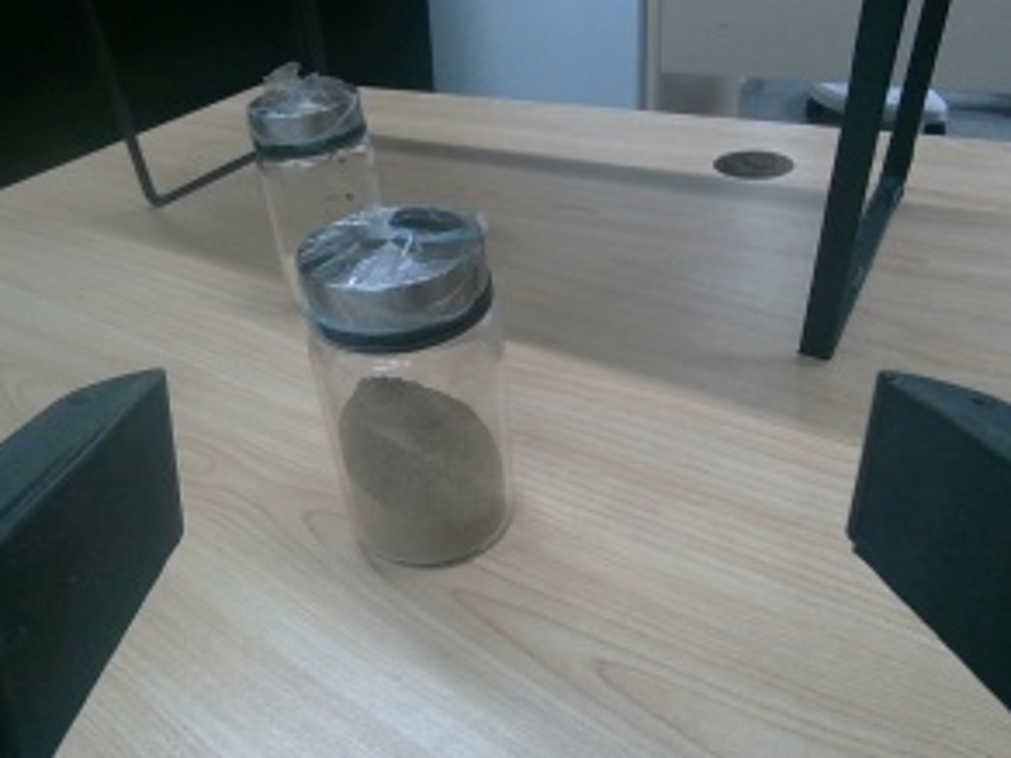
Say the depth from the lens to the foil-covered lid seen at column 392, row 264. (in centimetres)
22 centimeters
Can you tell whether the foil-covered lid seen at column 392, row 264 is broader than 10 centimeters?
no
